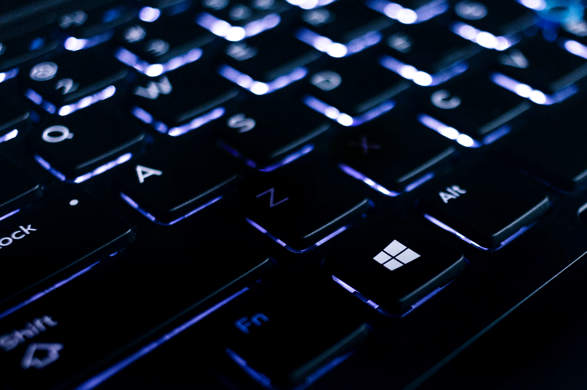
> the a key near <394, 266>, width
1.3 centimetres
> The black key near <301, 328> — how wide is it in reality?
1.4 centimetres
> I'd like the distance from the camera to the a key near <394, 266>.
12.7 centimetres
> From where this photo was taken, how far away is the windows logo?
12.9 centimetres
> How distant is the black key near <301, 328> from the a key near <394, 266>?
1.6 centimetres
